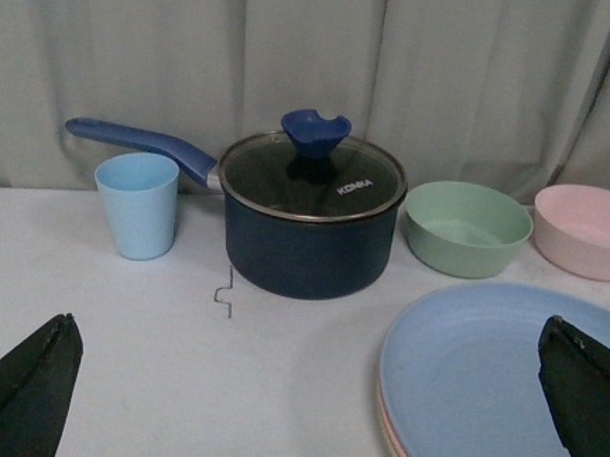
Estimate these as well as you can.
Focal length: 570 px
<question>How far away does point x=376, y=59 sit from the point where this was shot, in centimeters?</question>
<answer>Maybe 53.9 cm.</answer>
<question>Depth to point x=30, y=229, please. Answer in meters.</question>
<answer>Around 0.556 m.</answer>
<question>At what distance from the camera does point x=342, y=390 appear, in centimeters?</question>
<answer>Its depth is about 42.1 cm.</answer>
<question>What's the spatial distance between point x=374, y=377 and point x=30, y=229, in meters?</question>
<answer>My estimate is 0.373 m.</answer>
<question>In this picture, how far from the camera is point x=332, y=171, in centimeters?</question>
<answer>50.8 cm from the camera.</answer>
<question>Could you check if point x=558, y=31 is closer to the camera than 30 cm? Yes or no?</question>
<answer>No.</answer>
